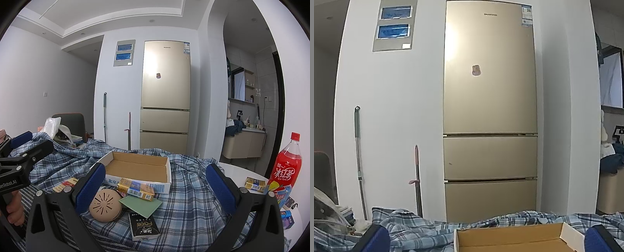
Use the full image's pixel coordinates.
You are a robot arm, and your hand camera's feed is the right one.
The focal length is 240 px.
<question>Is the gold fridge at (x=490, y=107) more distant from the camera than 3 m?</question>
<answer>no</answer>
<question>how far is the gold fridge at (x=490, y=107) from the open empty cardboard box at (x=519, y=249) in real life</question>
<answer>0.93 m</answer>
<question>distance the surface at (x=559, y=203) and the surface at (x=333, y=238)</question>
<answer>1.49 m</answer>
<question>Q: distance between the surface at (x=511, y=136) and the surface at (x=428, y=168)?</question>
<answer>0.75 m</answer>
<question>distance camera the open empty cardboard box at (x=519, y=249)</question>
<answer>0.41 m</answer>
